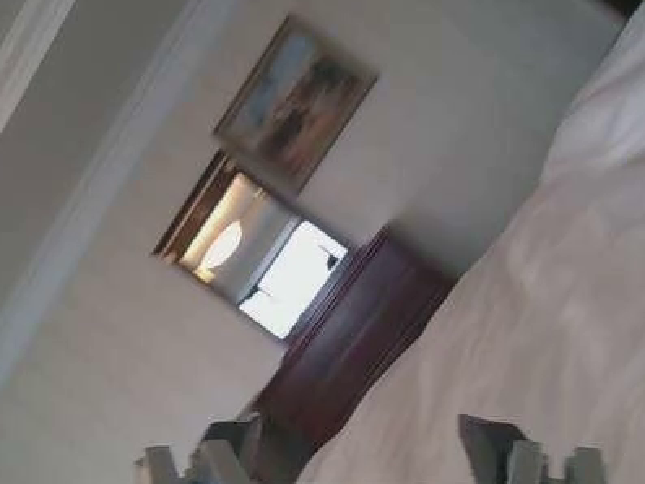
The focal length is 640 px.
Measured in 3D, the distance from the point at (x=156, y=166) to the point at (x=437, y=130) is 161.1cm.
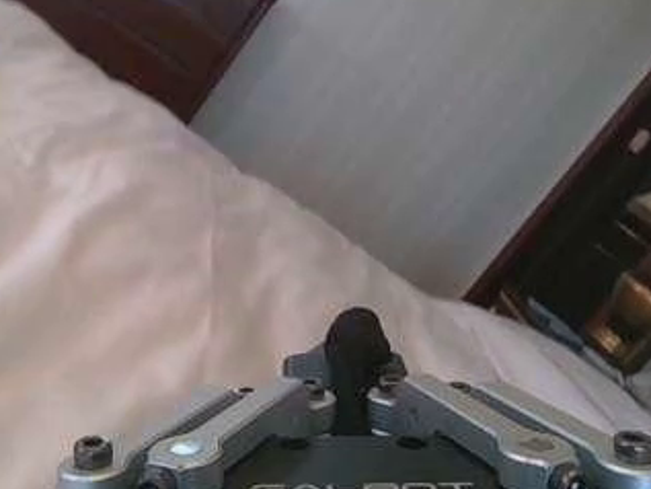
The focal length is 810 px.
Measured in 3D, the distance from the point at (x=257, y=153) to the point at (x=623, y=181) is 156.0cm.
